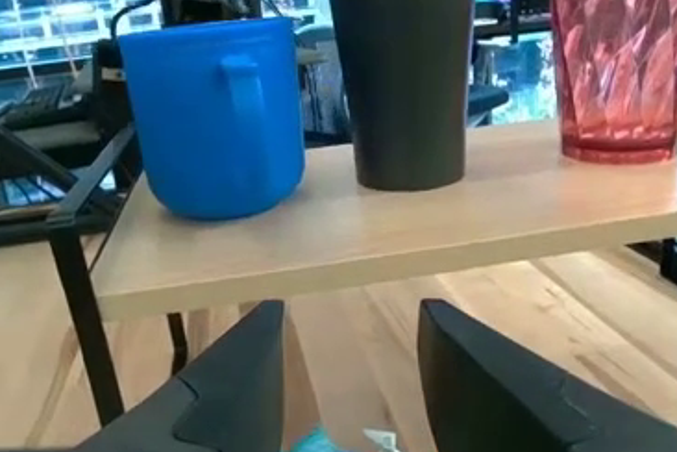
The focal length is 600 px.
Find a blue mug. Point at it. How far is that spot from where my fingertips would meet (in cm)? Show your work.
Where the fingertips would meet: pixel (360, 324), depth ≈ 10.9 cm
Blue mug: pixel (215, 115), depth ≈ 26.5 cm
Ahead = object depth - fingertip depth = 26.5 - 10.9 = 15.6 cm
Right of the fingertips ≈ -4.9 cm
Down from the fingertips ≈ -6.5 cm
Distance = √(ahead² + right² + down²) = √(15.6² + (-4.9)² + (-6.5)²) = 17.6 cm
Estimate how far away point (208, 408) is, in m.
0.065
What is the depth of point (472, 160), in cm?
35.4
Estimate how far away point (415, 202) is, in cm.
29.6
